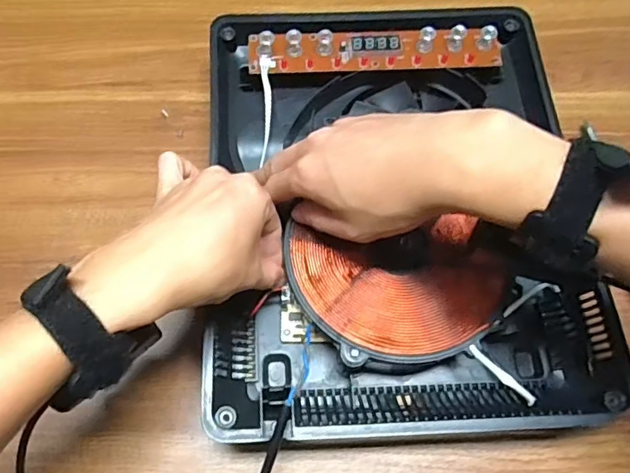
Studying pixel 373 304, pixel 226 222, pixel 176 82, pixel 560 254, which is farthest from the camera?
pixel 176 82

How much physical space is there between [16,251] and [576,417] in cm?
42.1

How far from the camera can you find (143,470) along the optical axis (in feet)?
1.198

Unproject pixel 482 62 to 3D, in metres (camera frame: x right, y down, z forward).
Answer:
(0.141, -0.146, 0.464)

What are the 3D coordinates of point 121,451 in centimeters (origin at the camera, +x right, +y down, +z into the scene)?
(-13.6, 15.1, 36.9)

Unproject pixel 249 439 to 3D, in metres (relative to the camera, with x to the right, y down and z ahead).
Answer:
(-0.040, 0.124, 0.327)

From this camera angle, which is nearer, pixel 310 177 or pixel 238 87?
pixel 310 177

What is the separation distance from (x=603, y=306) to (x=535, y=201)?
150 mm

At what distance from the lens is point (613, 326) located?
36.4cm

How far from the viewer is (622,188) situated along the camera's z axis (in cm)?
25.7

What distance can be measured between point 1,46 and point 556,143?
1.639 feet

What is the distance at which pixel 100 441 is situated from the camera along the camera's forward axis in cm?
37.1

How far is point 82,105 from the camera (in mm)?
481

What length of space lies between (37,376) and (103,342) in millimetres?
30

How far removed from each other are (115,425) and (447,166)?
286mm

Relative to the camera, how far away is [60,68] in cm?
49.8

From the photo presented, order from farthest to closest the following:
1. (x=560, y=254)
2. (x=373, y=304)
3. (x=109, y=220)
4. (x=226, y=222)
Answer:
(x=109, y=220), (x=373, y=304), (x=226, y=222), (x=560, y=254)

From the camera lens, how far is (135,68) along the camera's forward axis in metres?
0.501

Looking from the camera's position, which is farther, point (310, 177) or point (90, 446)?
point (90, 446)

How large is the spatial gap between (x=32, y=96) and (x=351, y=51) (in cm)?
29.3

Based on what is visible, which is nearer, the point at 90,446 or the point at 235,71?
the point at 90,446

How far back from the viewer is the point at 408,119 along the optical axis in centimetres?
30.3

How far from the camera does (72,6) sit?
53.3cm
